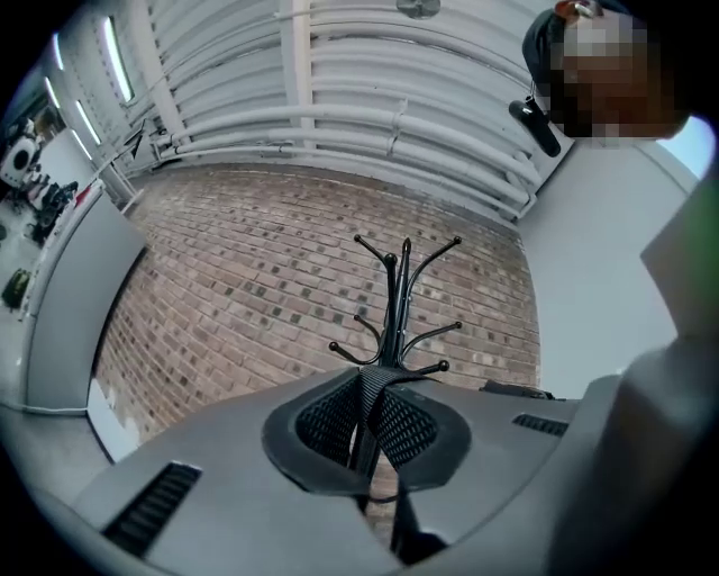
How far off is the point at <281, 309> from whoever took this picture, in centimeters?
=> approx. 65.5 centimeters
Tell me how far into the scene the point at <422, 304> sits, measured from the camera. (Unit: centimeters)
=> approx. 71.0 centimeters
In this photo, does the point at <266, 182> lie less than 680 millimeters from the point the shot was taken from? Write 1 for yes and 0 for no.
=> 0
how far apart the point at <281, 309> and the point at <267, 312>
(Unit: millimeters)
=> approx. 59 millimeters
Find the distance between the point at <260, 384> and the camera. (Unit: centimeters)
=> approx. 52.8 centimeters
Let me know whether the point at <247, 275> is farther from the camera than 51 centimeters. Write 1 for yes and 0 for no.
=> 1
